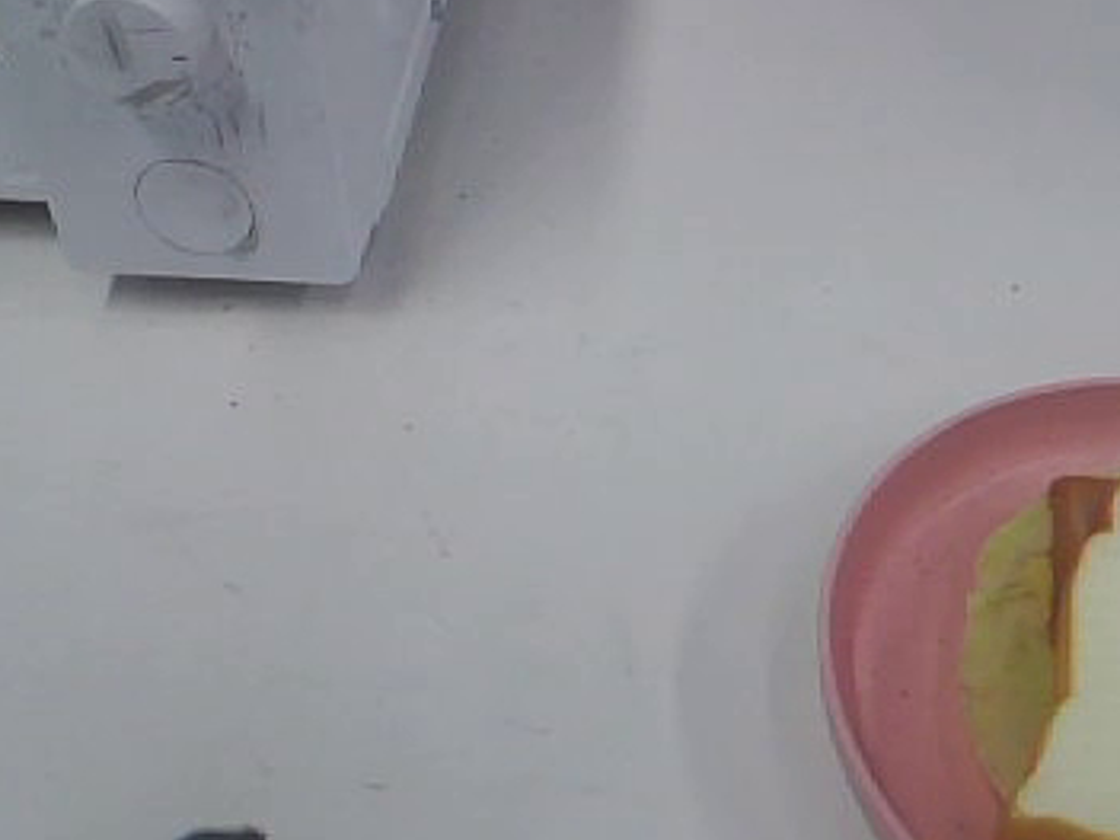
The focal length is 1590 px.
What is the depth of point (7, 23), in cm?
45.2
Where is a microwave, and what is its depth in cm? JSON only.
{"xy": [141, 27], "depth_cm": 43.3}
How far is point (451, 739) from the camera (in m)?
0.425
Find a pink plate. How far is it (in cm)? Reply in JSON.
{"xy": [901, 573], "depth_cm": 45.2}
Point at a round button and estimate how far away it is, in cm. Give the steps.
Position in the image: (193, 202)
Edge pixels: (138, 207), (250, 207)
Apparent span = 250 − 138 = 112 px
True span ≈ 3.5 cm
Distance from the camera = focal length × true span ÷ apparent span = 1590 × 3.5 ÷ 112 = 49.7 cm
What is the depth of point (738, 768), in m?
0.421
